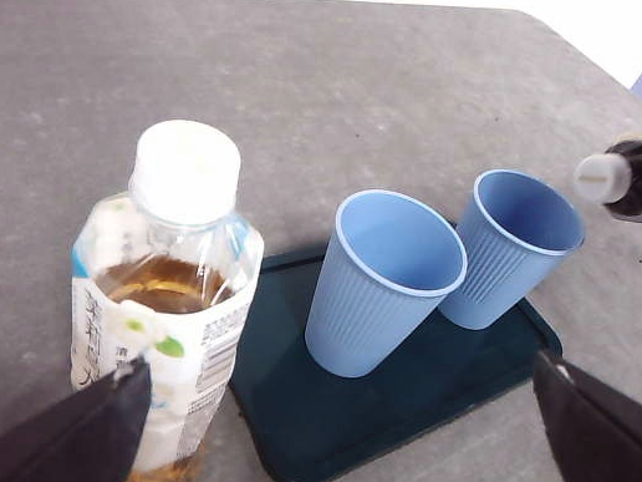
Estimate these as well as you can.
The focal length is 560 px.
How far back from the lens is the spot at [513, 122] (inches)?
Estimated at 28.5 inches.
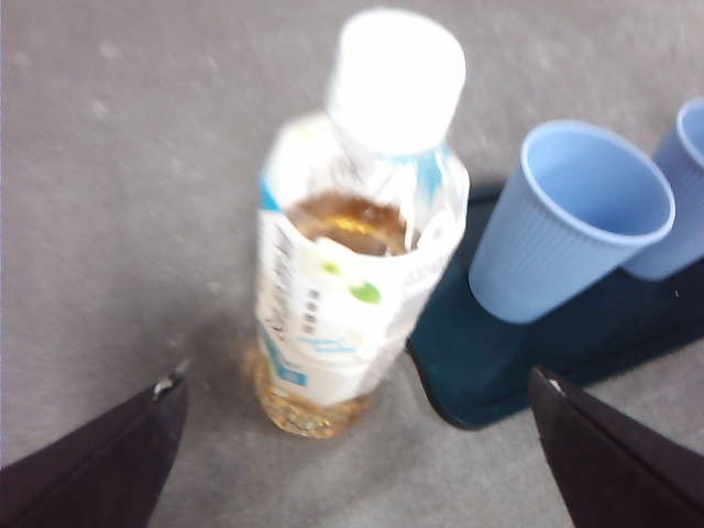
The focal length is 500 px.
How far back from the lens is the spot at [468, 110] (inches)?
Estimated at 18.0 inches.
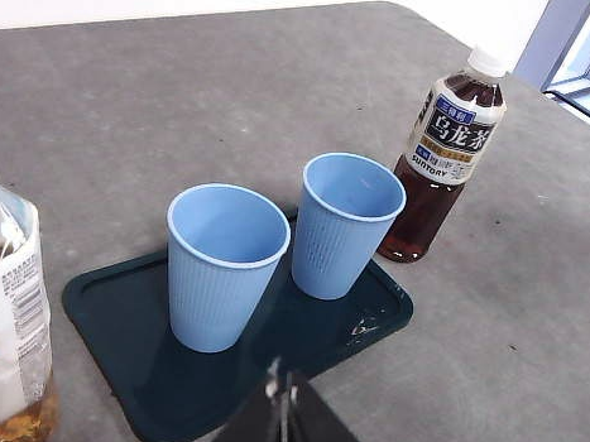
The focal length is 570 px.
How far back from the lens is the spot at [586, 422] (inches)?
Estimated at 18.6 inches.
